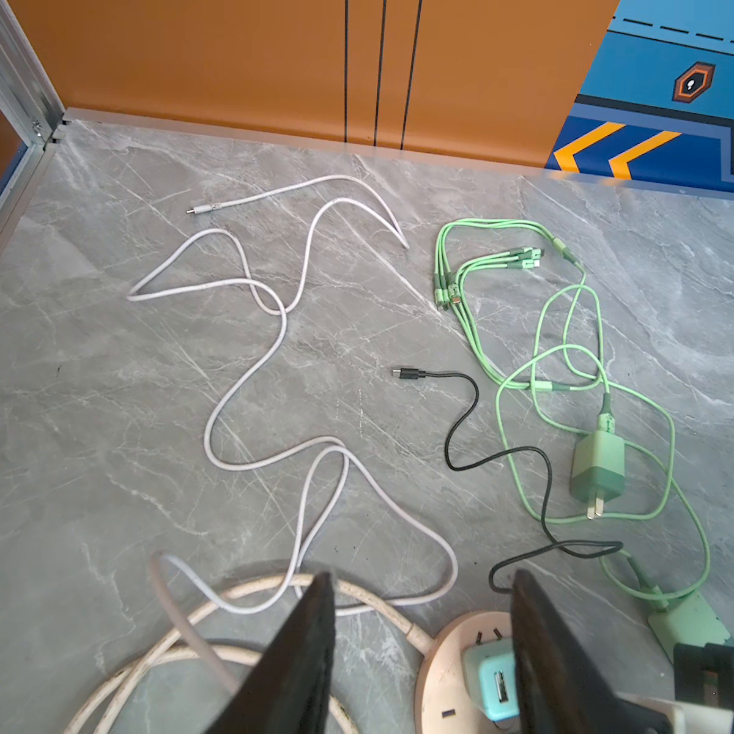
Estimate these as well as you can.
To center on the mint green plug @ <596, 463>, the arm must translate right.
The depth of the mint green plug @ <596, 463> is 12.7 inches.
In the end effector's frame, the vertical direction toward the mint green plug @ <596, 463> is down.
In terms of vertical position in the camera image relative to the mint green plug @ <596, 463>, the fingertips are further down.
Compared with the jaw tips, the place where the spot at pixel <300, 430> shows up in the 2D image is higher.
